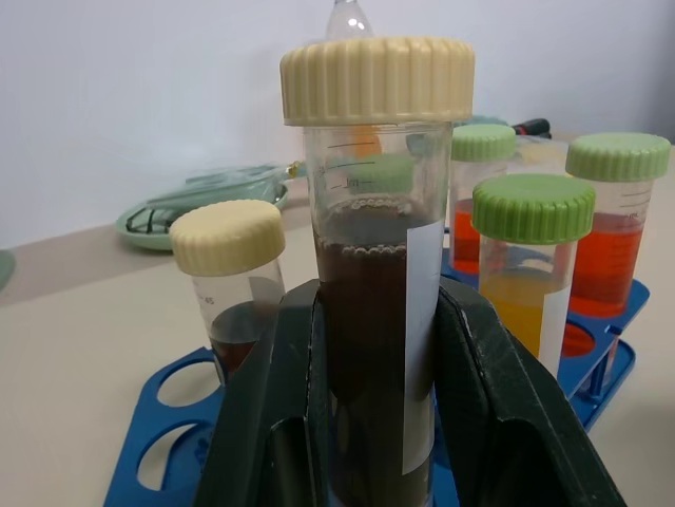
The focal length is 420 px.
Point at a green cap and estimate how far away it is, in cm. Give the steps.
Location: (519, 208)
Opposite edges: (473, 209), (593, 209)
Size in pixels = 593 - 473 = 120 px
Actual size ≈ 3.4 cm
Depth = focal length · actual size / size in pixels = 420 · 3.4 / 120 = 11.9 cm
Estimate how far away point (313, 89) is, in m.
0.065
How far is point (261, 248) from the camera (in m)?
0.128
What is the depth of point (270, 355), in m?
0.067
